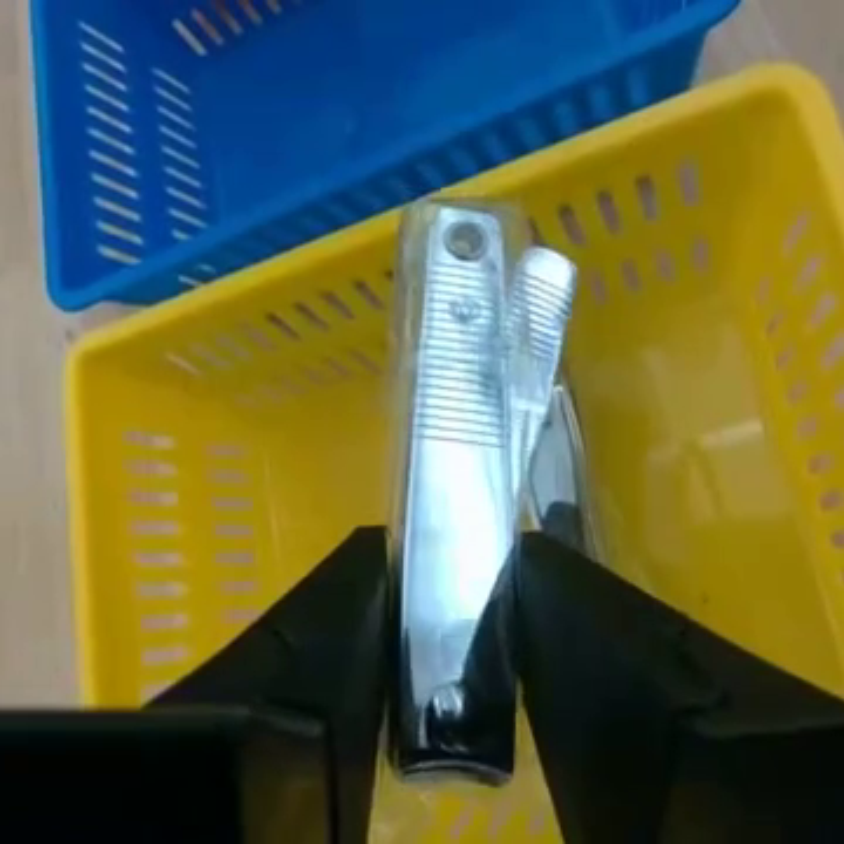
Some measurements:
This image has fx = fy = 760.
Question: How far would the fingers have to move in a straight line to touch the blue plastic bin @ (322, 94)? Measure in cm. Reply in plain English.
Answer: The Euclidean distance from the gripper fingertips to the blue plastic bin @ (322, 94) is 16.1 cm.

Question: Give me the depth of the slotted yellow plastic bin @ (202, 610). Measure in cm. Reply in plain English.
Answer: The z-distance from the camera to the slotted yellow plastic bin @ (202, 610) is 17.6 cm.

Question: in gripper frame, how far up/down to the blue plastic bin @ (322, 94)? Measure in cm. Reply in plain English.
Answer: The gripper's vertical error to the blue plastic bin @ (322, 94), expressed in its own frame, is 7.0 cm up.

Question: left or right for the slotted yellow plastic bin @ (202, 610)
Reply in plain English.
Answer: Relative to the gripper, the slotted yellow plastic bin @ (202, 610) is on the left.

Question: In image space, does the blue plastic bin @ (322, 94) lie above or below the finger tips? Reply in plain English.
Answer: The blue plastic bin @ (322, 94) appears above the finger tips in the photo.

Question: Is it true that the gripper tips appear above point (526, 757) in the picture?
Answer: Yes.

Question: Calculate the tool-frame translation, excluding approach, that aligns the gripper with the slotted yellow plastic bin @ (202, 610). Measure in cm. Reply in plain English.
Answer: The in-plane displacement from the gripper axis to the slotted yellow plastic bin @ (202, 610) amounts to 5.0 cm to the left and 4.6 cm down.

